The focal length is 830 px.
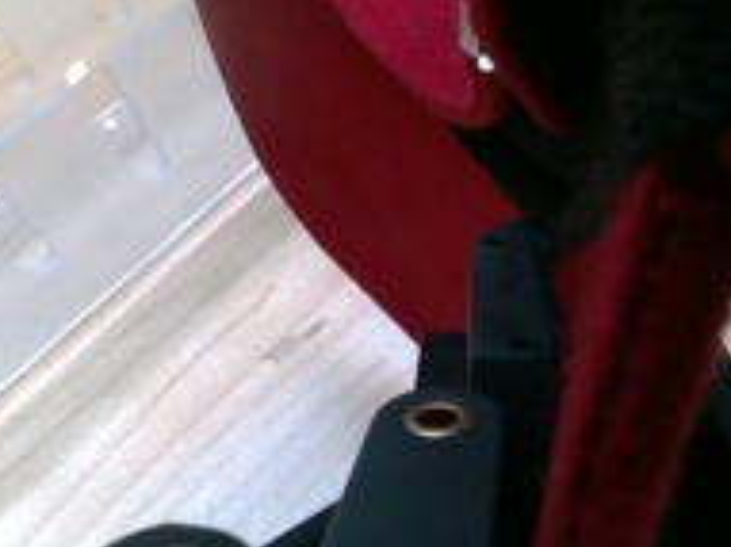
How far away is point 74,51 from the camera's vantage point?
0.276 metres

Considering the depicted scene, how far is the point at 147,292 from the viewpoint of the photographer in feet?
0.838

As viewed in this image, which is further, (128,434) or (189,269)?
(189,269)

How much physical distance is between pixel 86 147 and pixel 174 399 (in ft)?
0.232

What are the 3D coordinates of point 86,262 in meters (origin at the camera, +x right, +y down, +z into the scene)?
(-0.076, -0.004, 0.241)

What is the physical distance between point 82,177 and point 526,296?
0.164m

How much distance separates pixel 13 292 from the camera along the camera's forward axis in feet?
0.747

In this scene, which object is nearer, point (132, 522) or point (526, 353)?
point (526, 353)

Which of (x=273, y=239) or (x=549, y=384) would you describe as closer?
(x=549, y=384)

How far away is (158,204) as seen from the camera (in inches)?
9.85

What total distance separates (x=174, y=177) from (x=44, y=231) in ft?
0.131

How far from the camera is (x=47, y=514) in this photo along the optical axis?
222mm

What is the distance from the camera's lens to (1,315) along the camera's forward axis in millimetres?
229

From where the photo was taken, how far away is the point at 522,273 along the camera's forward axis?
9.6 centimetres

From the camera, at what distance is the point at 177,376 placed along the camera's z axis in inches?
9.35

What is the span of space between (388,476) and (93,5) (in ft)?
0.807

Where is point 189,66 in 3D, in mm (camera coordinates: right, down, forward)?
(-47, -57, 234)

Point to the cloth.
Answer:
(625, 415)
